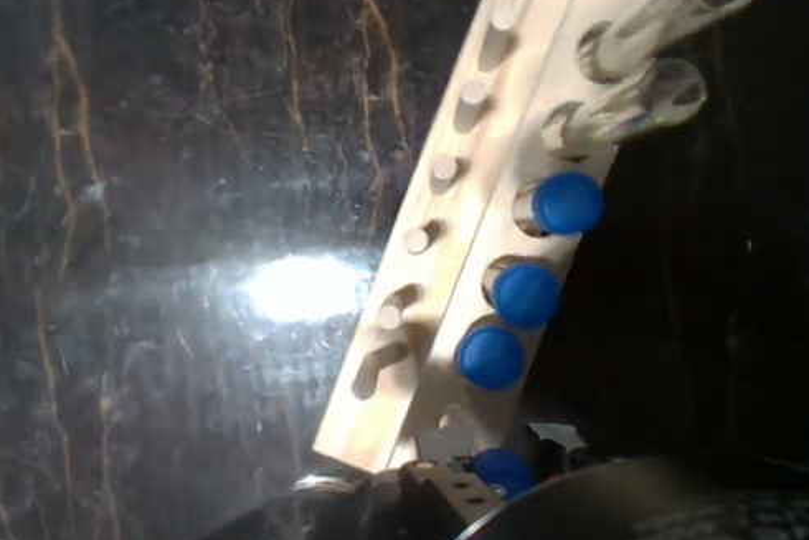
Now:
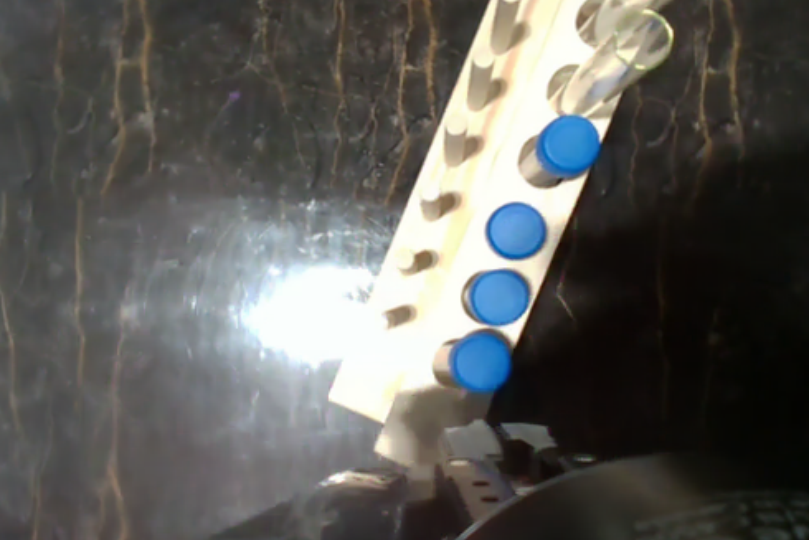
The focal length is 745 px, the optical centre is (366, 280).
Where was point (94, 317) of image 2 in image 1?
[73, 414]
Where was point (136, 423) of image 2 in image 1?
[136, 518]
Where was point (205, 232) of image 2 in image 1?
[178, 304]
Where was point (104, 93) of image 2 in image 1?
[45, 169]
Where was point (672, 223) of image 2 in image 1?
[675, 228]
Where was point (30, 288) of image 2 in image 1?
out of view
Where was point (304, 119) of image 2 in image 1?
[267, 168]
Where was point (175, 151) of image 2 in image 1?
[132, 221]
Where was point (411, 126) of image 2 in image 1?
[384, 160]
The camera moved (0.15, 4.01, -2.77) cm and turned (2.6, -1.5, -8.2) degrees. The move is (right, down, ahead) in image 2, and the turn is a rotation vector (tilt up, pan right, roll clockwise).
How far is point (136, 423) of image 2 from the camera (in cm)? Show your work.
Same point in image 1: (136, 518)
Lens distortion: small
Corrected for the turn = (136, 518) rotated by (-2.6, 1.5, 8.2) degrees = (120, 519)
Disparity in y = 519 - 423 = 96 px
Pixels from centre = 519 - 280 = 239 px
Depth = (focal length * move down - pixels from centre * move ahead) / disparity = (745 * 4.01 - 239 * (-2.77)) / 96 = (2987.45 - (-662.03)) / 96 = 3649.48 / 96 = 38.0 cm
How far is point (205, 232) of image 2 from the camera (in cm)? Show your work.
Same point in image 1: (178, 304)
Lens distortion: small
Corrected for the turn = (178, 304) rotated by (-2.6, 1.5, 8.2) degrees = (194, 312)
Disparity in y = 312 - 232 = 80 px
Pixels from centre = 312 - 280 = 32 px
Depth = (focal length * move down - pixels from centre * move ahead) / disparity = (745 * 4.01 - 32 * (-2.77)) / 80 = (2987.45 - (-88.64)) / 80 = 3076.09 / 80 = 38.5 cm
